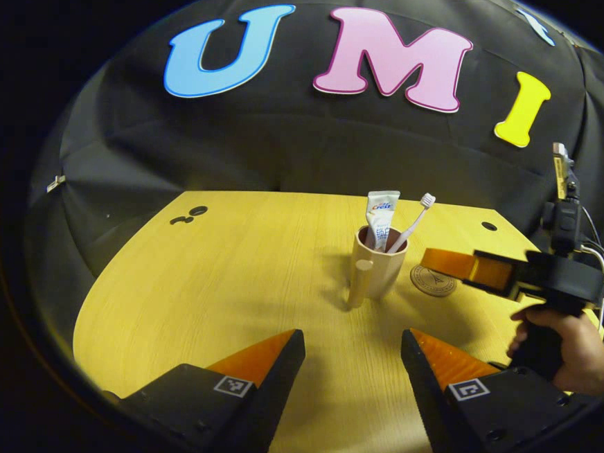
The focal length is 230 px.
What's the z-distance of point (430,96) from the camera?
15 inches

the depth at the wooden desk at (226,286)?
13 inches

Of the toothpaste at (381,217) and the round coaster at (433,280), which one is farther from the camera?
The round coaster

point (479,357) vs point (505,97), which is further away
Point (505,97)

